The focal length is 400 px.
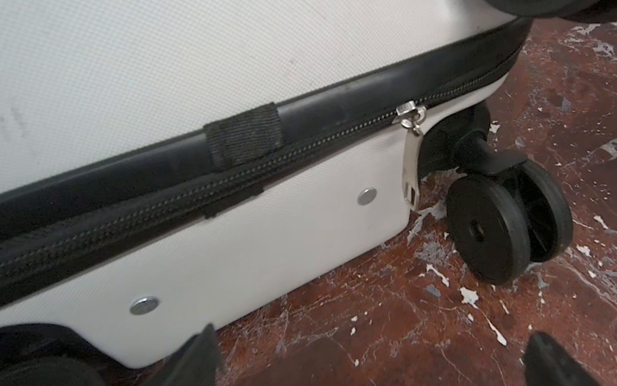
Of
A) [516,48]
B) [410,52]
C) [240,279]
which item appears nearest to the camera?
[410,52]

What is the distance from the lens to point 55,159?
0.387ft

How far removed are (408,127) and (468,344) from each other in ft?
0.387

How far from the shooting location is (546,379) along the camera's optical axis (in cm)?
8.2

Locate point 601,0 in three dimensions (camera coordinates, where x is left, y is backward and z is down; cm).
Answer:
(-8.8, -10.1, -5.3)

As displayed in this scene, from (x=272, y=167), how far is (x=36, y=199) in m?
0.064

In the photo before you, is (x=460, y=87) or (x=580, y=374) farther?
(x=460, y=87)

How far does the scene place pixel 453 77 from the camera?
14.8cm

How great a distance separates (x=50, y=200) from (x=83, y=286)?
43 millimetres

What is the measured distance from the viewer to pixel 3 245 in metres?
0.127

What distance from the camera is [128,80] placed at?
0.110 meters

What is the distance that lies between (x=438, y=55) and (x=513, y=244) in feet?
0.322

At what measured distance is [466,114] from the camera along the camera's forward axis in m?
0.190

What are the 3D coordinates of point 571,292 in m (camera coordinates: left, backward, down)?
(-0.151, -0.219, 0.054)

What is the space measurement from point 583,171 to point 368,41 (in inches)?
9.20

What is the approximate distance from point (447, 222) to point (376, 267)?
5.0cm

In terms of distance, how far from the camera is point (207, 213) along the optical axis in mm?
151

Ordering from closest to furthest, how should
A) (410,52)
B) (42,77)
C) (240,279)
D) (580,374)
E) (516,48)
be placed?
(580,374) < (42,77) < (410,52) < (516,48) < (240,279)

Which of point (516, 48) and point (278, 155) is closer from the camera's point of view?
point (278, 155)

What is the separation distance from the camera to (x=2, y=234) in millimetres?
125

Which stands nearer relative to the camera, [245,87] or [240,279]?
[245,87]

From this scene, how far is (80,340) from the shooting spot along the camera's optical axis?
18.3cm

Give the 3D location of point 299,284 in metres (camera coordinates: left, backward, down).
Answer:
(0.003, -0.226, 0.044)
